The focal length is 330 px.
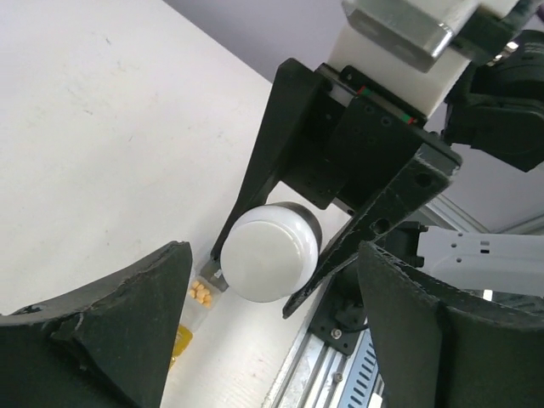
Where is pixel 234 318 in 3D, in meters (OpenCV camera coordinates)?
(-0.048, 0.139, 0.416)

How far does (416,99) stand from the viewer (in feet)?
0.53

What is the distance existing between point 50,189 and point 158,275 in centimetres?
37.6

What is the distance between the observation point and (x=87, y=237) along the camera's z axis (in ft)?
1.29

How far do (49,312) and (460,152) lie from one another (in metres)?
0.68

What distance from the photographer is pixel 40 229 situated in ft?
1.24

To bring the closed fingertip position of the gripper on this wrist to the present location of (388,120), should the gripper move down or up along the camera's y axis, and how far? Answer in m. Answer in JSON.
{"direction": "up", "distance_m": 0.061}

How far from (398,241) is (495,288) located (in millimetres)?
106

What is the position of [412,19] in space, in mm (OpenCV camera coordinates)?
(49, -65, 114)

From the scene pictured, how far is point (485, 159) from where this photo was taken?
594 mm

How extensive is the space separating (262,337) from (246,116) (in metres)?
0.36

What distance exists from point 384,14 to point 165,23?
23.55 inches

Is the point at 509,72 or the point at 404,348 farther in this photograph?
the point at 509,72

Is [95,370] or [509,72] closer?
[95,370]

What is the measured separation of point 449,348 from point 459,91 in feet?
0.61

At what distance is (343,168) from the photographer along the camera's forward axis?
0.20 meters

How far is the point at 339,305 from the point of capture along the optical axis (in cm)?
47.1

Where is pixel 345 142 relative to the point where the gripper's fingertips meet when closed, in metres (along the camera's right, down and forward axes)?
(0.040, -0.054, 0.035)

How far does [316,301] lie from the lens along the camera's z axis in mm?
471

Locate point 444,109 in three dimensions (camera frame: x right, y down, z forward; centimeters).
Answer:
(29.6, -16.9, 56.8)

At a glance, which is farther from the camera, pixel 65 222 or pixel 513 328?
pixel 65 222

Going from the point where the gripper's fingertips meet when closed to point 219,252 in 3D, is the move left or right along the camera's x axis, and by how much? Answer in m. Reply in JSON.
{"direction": "left", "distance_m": 0.033}

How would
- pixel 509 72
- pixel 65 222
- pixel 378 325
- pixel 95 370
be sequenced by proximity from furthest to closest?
1. pixel 65 222
2. pixel 509 72
3. pixel 378 325
4. pixel 95 370

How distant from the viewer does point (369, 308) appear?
0.411 feet

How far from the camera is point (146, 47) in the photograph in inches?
21.94

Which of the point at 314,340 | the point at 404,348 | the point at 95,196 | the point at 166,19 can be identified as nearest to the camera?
the point at 404,348

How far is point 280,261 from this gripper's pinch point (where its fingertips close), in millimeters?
12
